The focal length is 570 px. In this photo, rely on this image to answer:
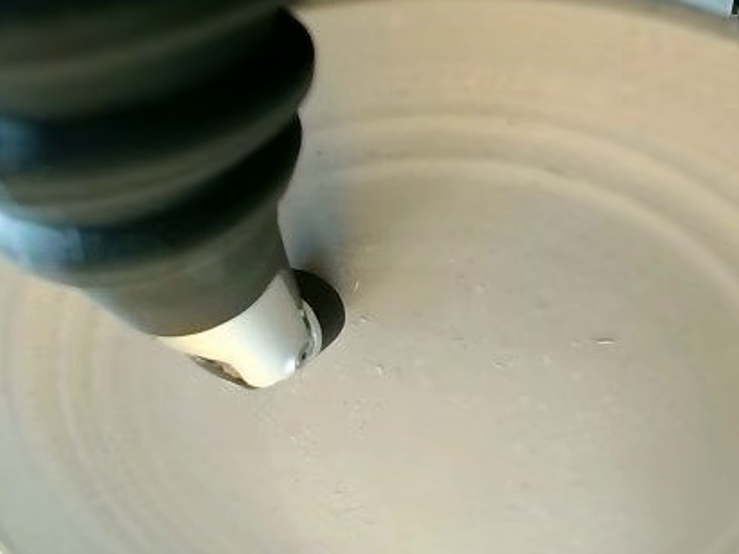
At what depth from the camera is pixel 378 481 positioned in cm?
14.5

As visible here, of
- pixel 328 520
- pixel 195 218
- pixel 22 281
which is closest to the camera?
pixel 195 218

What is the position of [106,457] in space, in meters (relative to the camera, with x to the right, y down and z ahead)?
(-0.063, 0.043, 0.132)

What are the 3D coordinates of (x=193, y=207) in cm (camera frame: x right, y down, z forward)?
(-1.9, -0.7, 6.2)

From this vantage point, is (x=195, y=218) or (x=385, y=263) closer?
(x=195, y=218)

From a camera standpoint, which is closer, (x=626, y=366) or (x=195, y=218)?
(x=195, y=218)

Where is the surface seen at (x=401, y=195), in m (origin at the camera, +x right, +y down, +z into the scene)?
(0.006, -0.016, 0.113)

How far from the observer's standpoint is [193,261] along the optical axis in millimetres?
67

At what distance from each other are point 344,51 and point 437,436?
9.2cm

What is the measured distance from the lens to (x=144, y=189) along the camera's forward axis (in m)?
0.056

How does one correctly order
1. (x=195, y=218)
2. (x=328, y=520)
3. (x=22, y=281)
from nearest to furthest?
(x=195, y=218)
(x=22, y=281)
(x=328, y=520)

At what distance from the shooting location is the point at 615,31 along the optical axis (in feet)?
0.258

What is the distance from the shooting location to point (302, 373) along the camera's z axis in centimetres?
13.6

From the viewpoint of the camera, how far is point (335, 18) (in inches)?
3.27

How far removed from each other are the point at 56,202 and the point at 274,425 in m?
0.098

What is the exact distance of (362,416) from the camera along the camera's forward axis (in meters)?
0.140

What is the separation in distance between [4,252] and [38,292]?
55 mm

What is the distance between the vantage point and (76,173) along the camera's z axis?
5.2 centimetres

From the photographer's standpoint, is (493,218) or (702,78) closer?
(702,78)

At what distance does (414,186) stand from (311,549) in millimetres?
103

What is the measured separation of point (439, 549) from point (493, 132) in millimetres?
110

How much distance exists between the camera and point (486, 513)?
145 mm
